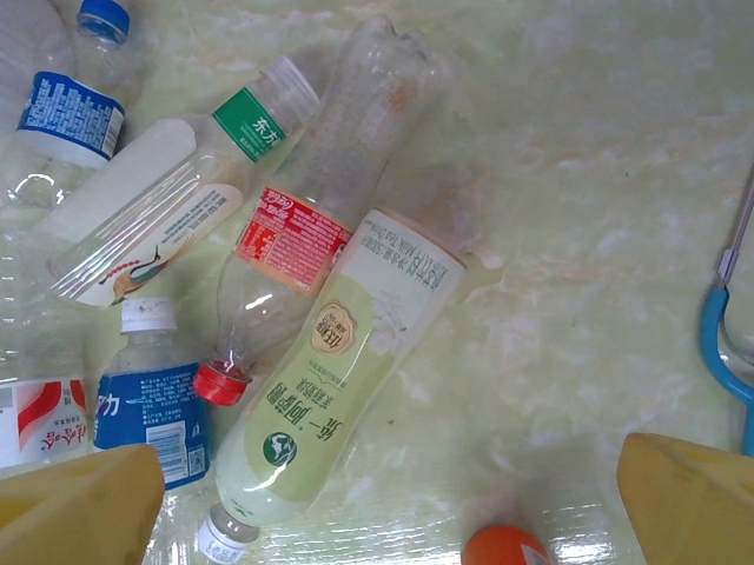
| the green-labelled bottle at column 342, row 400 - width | 2 in |
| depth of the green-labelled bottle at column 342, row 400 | 9 in |
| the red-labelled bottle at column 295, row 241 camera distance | 10 in |
